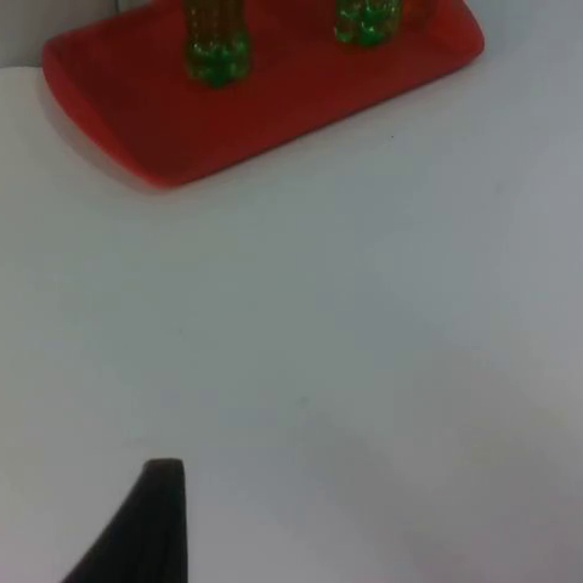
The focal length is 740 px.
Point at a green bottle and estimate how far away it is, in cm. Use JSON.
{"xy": [219, 39], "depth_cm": 65.5}
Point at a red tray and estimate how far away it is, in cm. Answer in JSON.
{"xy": [176, 130], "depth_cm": 65.0}
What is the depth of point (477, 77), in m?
0.679
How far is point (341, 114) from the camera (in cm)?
64.9
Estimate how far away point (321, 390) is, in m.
0.474
